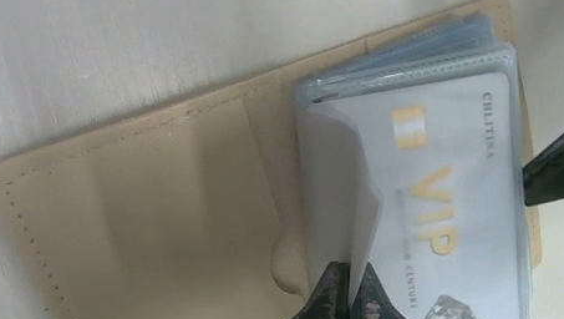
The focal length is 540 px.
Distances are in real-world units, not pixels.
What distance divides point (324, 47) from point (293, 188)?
4.0cm

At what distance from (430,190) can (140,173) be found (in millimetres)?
75

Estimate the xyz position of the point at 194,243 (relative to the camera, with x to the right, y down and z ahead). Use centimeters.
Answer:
(-2.2, 2.2, 14.3)

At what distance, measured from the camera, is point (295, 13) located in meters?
0.15

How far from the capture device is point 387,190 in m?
0.14

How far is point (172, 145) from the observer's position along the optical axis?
5.45 inches

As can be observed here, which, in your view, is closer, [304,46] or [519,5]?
[304,46]

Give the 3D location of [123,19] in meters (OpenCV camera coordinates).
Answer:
(-0.035, -0.031, 0.131)

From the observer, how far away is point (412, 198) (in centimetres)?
14.3

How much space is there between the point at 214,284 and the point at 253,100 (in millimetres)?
50

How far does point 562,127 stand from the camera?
0.671 feet

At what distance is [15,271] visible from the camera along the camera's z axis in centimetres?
12.6

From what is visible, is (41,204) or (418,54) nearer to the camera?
(41,204)

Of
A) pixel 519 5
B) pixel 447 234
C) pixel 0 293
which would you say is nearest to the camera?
pixel 0 293

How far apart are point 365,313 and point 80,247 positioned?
0.230ft

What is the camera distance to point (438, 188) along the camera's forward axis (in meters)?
0.14

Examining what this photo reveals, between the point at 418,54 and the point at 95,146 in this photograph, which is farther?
the point at 418,54

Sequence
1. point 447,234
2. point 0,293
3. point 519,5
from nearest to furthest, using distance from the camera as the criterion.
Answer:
point 0,293, point 447,234, point 519,5

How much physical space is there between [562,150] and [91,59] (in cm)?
12.3

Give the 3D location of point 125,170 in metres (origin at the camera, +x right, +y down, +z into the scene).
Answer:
(-0.037, 0.003, 0.134)

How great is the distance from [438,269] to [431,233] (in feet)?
0.04

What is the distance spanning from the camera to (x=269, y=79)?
5.82 inches

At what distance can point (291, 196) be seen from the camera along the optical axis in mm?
152
